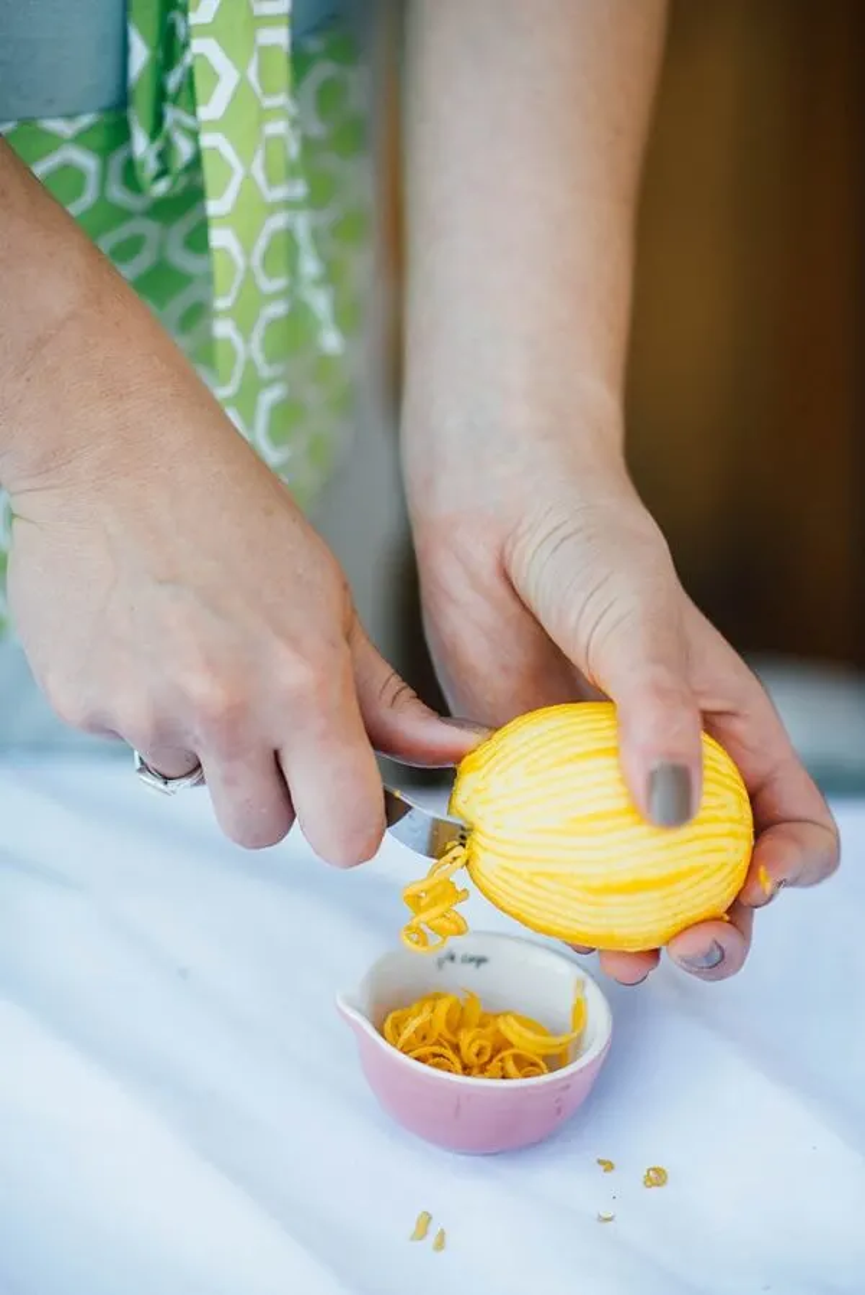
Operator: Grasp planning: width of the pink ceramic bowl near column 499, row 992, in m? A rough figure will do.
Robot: about 0.07m
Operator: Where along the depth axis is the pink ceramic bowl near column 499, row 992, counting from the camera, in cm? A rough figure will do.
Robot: about 62cm
